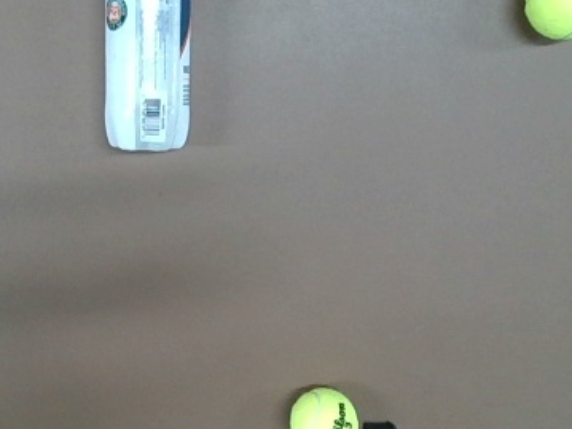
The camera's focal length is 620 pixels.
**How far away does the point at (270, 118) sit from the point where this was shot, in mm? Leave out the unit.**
593

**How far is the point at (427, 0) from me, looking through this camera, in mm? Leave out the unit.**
580

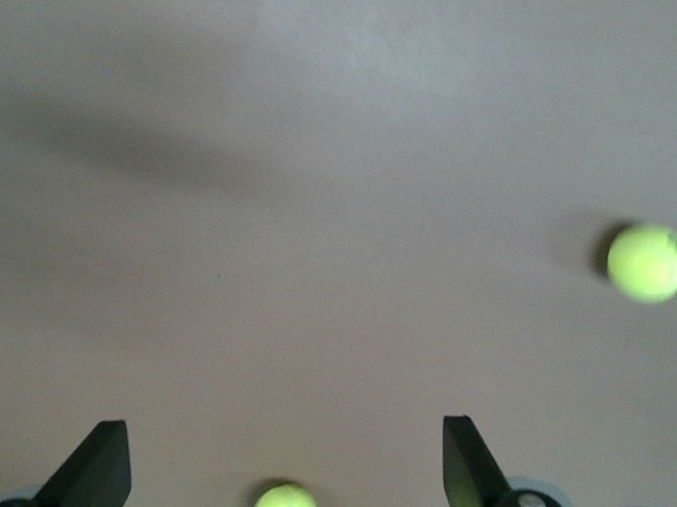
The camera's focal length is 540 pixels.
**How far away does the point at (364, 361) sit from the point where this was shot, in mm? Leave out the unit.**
554

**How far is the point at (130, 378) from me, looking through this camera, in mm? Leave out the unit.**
530

